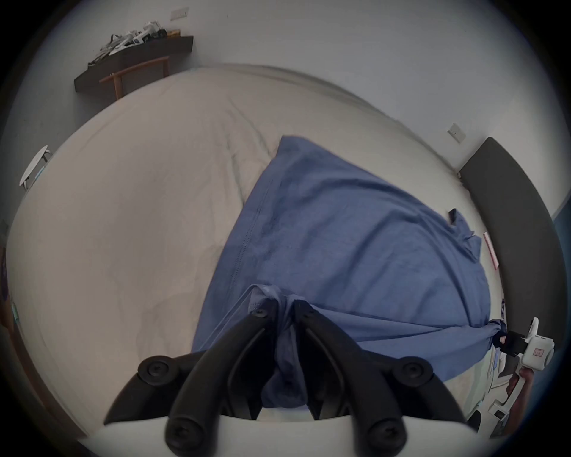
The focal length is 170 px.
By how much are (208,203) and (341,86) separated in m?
1.13

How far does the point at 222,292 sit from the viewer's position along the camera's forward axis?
0.440 feet

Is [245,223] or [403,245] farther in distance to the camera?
[403,245]

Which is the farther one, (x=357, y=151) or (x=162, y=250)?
(x=357, y=151)

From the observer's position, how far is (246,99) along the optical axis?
35.9cm

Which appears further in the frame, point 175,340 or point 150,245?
point 150,245

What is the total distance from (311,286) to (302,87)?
0.79 metres

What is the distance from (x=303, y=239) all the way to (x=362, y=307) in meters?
0.10

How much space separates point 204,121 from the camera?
26.2 centimetres

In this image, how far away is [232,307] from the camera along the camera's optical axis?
12.6 centimetres

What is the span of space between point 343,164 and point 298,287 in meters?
0.22

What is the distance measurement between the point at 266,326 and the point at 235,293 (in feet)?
0.22

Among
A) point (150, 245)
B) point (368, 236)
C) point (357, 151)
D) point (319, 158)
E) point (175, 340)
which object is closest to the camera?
point (175, 340)

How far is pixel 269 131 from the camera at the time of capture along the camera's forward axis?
28.4 centimetres

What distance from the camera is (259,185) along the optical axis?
0.660ft

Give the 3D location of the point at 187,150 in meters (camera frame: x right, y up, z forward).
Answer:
(-0.149, 0.119, 0.211)

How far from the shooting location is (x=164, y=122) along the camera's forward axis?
241 mm

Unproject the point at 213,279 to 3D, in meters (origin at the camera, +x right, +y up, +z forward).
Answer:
(-0.064, -0.045, 0.138)

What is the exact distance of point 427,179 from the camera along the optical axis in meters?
0.41

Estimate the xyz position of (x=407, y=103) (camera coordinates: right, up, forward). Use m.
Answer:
(0.789, 0.816, 0.695)

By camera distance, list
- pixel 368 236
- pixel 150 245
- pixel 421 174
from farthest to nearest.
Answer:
pixel 421 174 > pixel 368 236 > pixel 150 245

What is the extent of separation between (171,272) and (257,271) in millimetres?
82

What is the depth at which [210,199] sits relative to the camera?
0.588 ft
